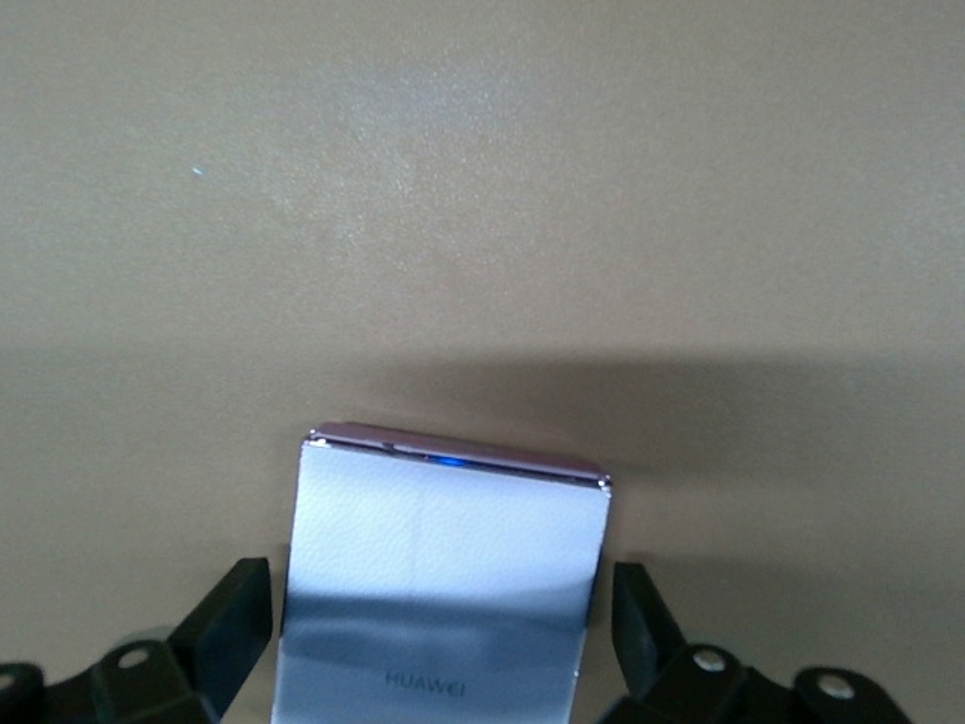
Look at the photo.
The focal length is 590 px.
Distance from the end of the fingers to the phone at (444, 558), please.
1.1 inches
